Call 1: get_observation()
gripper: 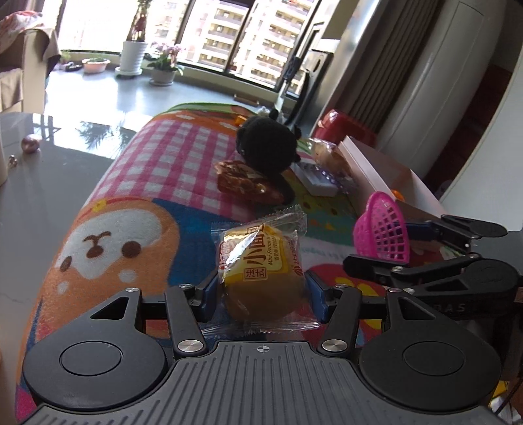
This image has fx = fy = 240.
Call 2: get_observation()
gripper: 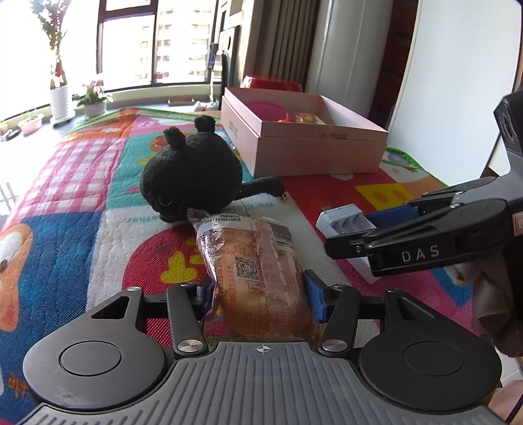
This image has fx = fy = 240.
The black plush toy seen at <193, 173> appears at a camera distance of 17.3 cm.
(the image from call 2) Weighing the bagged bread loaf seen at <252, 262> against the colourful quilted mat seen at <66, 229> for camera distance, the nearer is the bagged bread loaf.
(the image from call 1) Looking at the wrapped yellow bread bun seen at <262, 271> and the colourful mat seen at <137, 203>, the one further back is the colourful mat.
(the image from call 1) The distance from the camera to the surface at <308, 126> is 141.3 cm.
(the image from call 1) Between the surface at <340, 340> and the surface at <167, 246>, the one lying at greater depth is the surface at <167, 246>.
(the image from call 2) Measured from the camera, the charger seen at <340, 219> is 20.1 cm away.
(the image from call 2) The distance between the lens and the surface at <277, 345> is 6.2 cm.
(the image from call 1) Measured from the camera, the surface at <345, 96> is 109.5 cm away.
